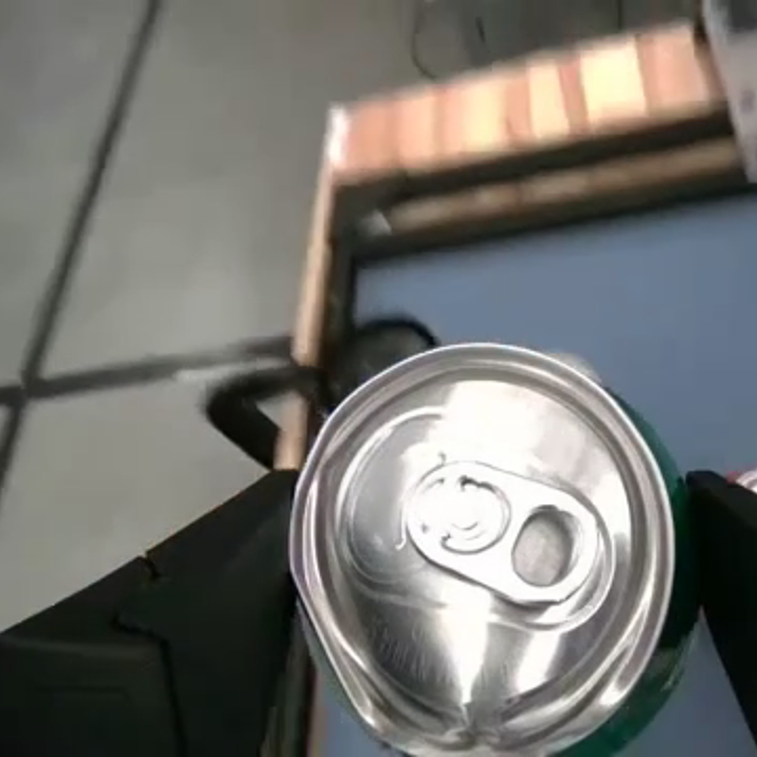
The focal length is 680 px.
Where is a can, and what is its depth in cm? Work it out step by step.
Location: (493, 554)
Endpoints: (291, 549), (688, 549)
Size in pixels = 688 - 291 = 397 px
Real size ≈ 5.3 cm
Depth = focal length · real size / size in pixels = 680 · 5.3 / 397 = 9.1 cm
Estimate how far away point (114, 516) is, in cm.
143.7
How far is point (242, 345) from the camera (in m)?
1.57
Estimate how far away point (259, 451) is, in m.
0.50
